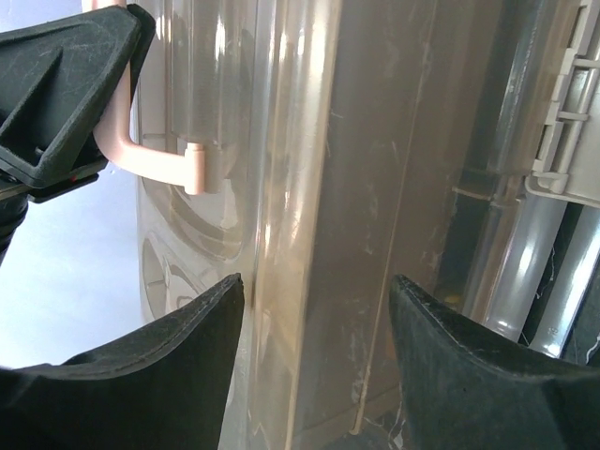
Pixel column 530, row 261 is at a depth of 27.3 centimeters.
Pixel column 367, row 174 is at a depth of 12.9 centimeters.
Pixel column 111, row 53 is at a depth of 17.8 centimeters.
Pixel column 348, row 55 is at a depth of 11.0 centimeters.
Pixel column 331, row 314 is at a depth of 14.0 centimeters.
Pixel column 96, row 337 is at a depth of 83.5 centimeters.
